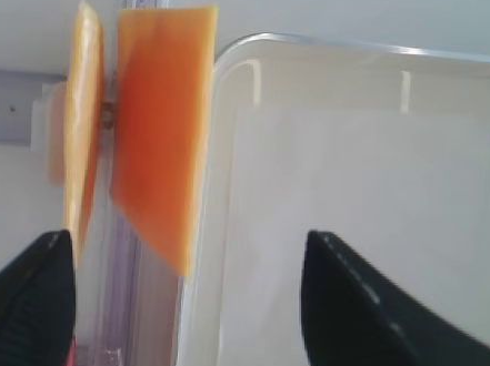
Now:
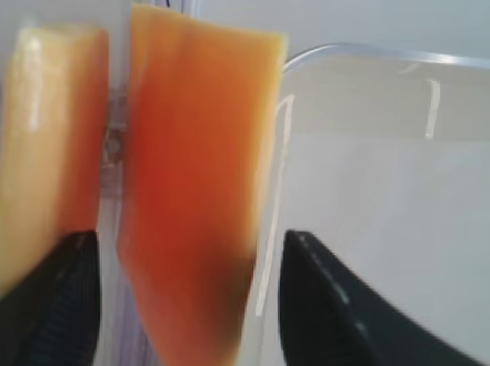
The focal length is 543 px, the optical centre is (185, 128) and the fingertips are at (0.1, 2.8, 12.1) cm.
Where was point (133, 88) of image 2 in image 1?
[121, 69]
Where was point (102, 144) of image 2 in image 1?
[100, 114]
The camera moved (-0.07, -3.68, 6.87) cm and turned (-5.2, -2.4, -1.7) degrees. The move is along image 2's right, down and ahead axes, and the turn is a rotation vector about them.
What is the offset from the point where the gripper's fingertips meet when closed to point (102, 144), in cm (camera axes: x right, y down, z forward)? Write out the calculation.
Same point in image 1: (100, 114)
Lens distortion: small
With the camera's turn undone = (100, 114) rotated by (5.2, 2.4, 1.7) degrees = (124, 62)
Shift in y = 62 − 144 = -82 px
Pixels from centre = 62 − 128 = -66 px
Depth = (focal length × move down − pixels from centre × move ahead) / shift = (543 × (-3.68) − (-66) × 6.87) / (-82) = (-1998.24 − (-453.42)) / (-82) = -1544.82 / (-82) = 18.8 cm
Right of the camera = (x − centre x) × depth / focal length = (102 − 185) × 18.8 / 543 = -2.9 cm
Down from the camera = (y − centre y) × depth / focal length = (144 − 128) × 18.8 / 543 = 0.6 cm
Offset = (right, down, depth) − fingertips = (-2.9, 0.6, 18.8) − (0.1, 2.8, 12.1) = (-3.0, -2.2, 6.7) cm
Is that point where the fingertips would close? no
